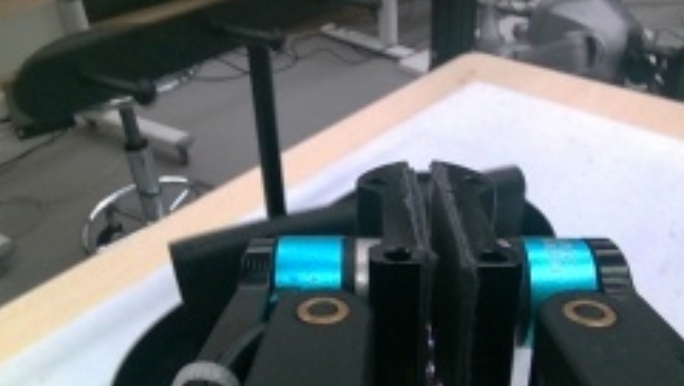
How far from the camera would you say the surface at (401,114) is in centimetres?
Answer:
62.0 cm
I want the one farther from the camera, the surface at (171,361) or the surface at (302,72).
Answer:
The surface at (302,72)
i need the depth for the surface at (18,288)
In centimetres, please.
Answer:
142.1 cm
From the camera's point of view, how much farther is the surface at (200,126) than the surface at (271,126) in centimetres?
Answer:
168.0 cm
What is the distance between the camera and the surface at (188,330) in centimetres?
Answer:
36.3 cm
The surface at (271,126) is how far from the surface at (171,361) in centimetres?
Answer:
14.7 cm
Taking depth into account, what's the distance between the surface at (401,114) and the surface at (302,72) in centimetres?
Answer:
176.3 cm
